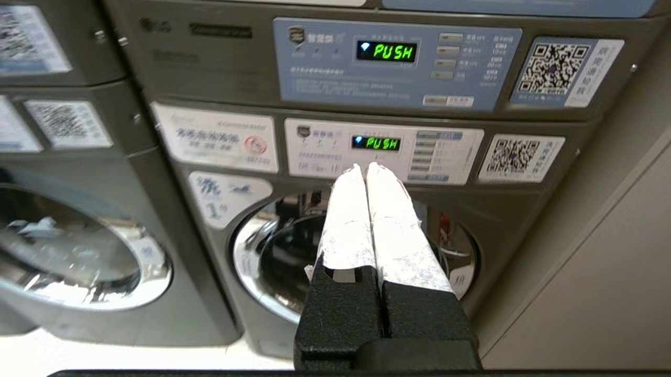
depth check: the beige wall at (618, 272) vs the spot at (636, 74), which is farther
beige wall at (618, 272)
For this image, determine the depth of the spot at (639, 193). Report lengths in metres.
0.525
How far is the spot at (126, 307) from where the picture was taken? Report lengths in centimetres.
95.2
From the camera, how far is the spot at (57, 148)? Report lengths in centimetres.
58.0
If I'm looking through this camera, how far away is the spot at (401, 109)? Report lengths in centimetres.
45.2
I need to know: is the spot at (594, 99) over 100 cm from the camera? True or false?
False
